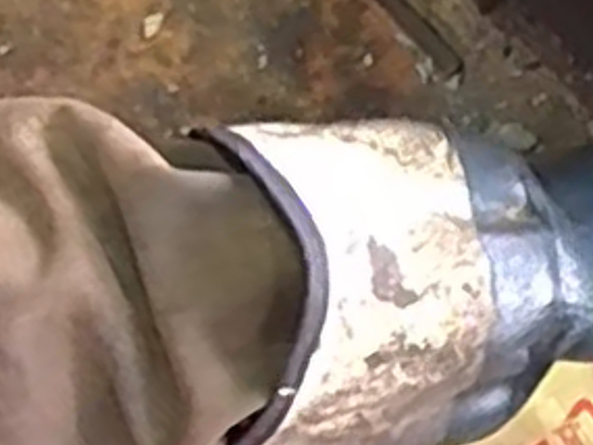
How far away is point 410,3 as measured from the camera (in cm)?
99.0

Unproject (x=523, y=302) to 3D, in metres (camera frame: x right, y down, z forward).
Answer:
(0.061, 0.022, 0.328)

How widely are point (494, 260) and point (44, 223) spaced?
12.0 centimetres

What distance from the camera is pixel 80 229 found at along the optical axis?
32.9 cm

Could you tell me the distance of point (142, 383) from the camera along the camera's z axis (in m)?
0.328

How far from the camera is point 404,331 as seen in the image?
0.314 m

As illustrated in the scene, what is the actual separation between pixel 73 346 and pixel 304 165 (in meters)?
0.080

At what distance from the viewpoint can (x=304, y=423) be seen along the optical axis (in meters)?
0.334

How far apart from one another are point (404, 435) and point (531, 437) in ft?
1.554

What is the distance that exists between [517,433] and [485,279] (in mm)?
505

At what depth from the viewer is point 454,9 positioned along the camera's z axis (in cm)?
98.4

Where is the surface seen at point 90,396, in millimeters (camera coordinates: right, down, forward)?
(-58, 49, 342)

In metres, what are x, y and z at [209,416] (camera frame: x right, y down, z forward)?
(-0.023, 0.052, 0.323)

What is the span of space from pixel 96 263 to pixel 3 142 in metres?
0.048

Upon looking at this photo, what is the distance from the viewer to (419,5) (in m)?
0.991

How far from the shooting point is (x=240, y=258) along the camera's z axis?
32.3cm

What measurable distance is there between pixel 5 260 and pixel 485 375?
13.7 cm

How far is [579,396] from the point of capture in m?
0.816

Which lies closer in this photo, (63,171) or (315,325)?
(315,325)
